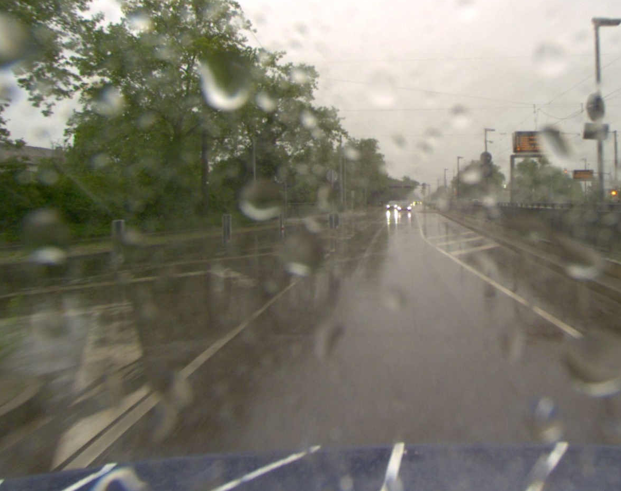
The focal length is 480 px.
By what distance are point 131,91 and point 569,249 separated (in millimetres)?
22001

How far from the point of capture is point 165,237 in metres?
24.2

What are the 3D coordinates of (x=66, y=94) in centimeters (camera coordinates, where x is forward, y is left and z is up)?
(1980, 890, 577)

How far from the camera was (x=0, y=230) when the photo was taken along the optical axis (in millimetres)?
23817

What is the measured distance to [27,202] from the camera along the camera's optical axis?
74.9ft

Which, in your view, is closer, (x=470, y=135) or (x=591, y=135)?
(x=591, y=135)

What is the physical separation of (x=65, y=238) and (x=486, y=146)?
65.2ft

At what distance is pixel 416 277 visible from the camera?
32.8 ft

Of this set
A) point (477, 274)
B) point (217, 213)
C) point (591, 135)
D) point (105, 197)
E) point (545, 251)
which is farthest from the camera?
point (217, 213)

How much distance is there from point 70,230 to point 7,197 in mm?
3022

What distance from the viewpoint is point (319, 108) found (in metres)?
39.7

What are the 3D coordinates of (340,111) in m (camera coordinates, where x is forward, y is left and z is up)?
(37.35, -2.57, 10.54)

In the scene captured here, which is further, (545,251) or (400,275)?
(545,251)

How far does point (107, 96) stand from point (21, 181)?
9017mm

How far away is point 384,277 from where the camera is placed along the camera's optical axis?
1052cm

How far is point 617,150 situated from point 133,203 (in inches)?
2606

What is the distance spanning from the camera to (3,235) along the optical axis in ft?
72.3

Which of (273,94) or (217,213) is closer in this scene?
(217,213)

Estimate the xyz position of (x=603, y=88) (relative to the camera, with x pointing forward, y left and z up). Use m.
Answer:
(8.34, -5.74, 3.05)

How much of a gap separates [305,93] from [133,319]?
34.4 meters

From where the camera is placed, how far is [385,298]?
8.05m

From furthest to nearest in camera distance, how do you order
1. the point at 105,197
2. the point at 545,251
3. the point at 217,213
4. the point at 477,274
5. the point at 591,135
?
the point at 217,213 > the point at 105,197 > the point at 545,251 > the point at 477,274 > the point at 591,135

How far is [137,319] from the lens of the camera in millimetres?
8067
